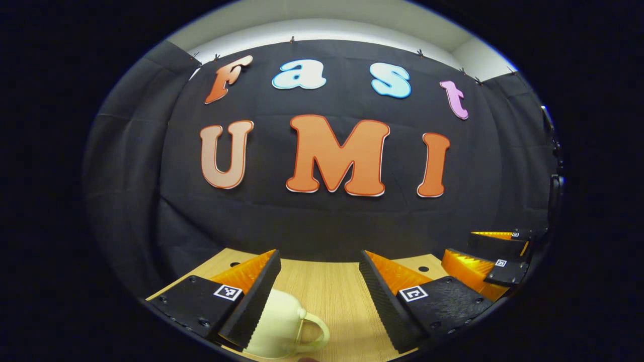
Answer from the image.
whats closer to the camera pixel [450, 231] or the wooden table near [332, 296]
The wooden table near [332, 296].
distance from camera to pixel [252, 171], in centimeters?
64.1 centimeters.
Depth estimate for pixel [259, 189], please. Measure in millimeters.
655 millimeters.
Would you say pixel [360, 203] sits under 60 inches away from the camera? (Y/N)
Y.
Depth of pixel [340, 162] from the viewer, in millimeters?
646 millimeters.
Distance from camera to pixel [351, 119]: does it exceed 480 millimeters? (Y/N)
Y.
